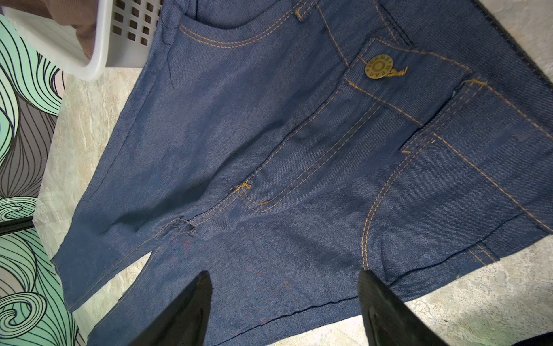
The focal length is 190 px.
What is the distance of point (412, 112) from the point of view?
5.99 inches

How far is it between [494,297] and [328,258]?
13.3 centimetres

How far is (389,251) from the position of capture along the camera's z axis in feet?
0.603

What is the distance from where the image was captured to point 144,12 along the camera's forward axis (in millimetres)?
202

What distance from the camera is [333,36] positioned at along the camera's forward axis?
0.183 metres

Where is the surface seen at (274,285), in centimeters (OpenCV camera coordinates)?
(-0.7, 13.3, 24.4)

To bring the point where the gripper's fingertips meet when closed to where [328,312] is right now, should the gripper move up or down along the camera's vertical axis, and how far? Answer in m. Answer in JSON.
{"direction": "down", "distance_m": 0.097}

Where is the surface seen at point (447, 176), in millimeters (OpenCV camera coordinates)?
(139, 4, 161)

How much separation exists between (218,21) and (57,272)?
0.764 m

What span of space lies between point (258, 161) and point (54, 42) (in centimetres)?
27.1

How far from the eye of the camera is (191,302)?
80 millimetres

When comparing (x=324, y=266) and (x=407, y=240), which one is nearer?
(x=407, y=240)

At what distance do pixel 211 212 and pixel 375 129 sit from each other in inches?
7.69

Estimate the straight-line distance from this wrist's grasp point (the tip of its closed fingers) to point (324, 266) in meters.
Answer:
0.135

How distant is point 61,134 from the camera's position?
448mm

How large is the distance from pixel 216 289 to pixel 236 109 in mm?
245

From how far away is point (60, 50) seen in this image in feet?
0.713

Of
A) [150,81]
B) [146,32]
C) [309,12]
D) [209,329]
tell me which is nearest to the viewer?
[309,12]

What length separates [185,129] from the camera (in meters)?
0.280

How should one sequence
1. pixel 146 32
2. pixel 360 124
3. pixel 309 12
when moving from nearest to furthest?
pixel 360 124 → pixel 309 12 → pixel 146 32

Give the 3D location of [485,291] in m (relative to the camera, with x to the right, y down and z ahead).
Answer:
(0.169, 0.092, 0.159)

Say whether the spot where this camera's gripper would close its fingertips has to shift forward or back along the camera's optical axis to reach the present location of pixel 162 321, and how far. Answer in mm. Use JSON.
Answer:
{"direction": "back", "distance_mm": 28}

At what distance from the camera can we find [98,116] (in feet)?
1.227

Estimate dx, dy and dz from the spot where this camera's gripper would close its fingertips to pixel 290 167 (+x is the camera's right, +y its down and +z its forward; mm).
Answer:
(10, -54, 101)

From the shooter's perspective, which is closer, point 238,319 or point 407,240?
point 407,240

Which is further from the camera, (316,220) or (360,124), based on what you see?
(316,220)

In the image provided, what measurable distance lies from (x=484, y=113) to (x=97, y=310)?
0.763 metres
